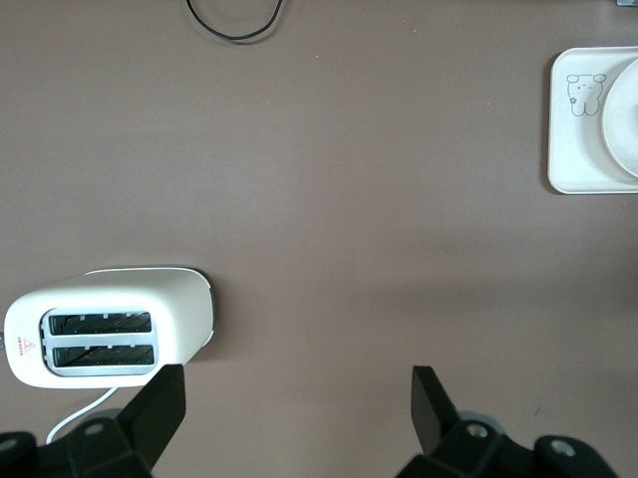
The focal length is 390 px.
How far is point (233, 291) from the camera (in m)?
0.63
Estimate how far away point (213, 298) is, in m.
0.63
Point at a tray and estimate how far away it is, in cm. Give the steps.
Position in the image: (581, 166)
Opposite edges: (593, 48), (593, 193)
Span in the image = 193 - 48 = 145 px
Actual span ≈ 22.3 cm
Depth = focal length × actual span / span in the image = 390 × 22.3 / 145 = 60.0 cm
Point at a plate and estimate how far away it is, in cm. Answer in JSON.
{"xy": [621, 105], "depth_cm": 59.5}
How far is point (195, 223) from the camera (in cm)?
62.4
